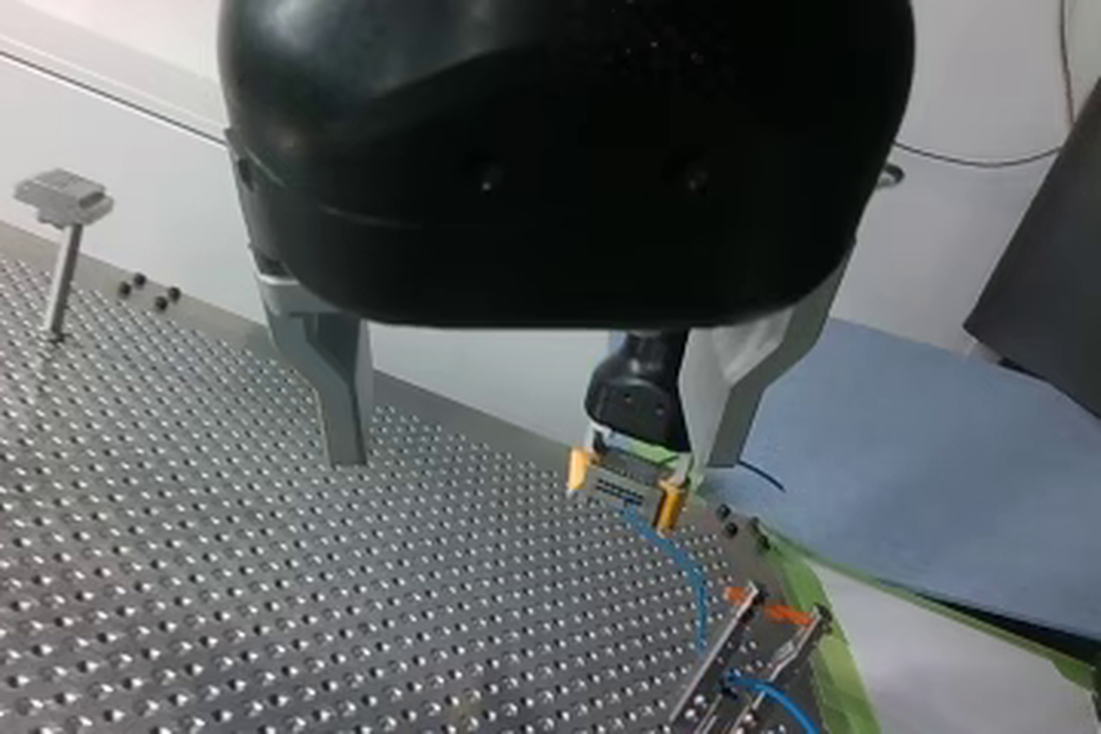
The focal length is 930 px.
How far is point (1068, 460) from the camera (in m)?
1.054
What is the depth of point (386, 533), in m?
0.574
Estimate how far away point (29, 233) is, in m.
0.767
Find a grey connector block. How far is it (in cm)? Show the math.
Position in the image: (68, 197)
Endpoints: (56, 223), (71, 176)
Size in pixels = sqrt((71 - 56)**2 + (223 - 176)**2) = 49 px
Actual size ~ 3.1 cm
Distance from the camera = focal length * actual size / size in pixels = 930 * 3.1 / 49 = 58.8 cm
